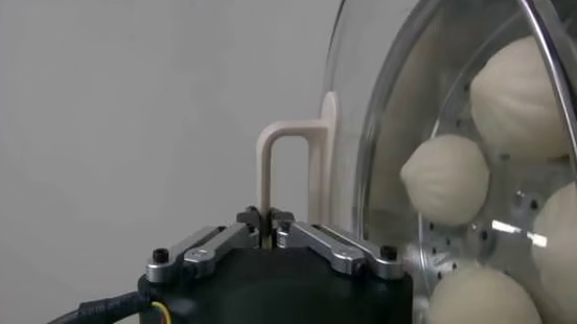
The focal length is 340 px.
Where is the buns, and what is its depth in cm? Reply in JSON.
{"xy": [445, 179], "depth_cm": 26.6}
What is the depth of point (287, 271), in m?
0.154
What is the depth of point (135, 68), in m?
0.562
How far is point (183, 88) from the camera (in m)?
0.556
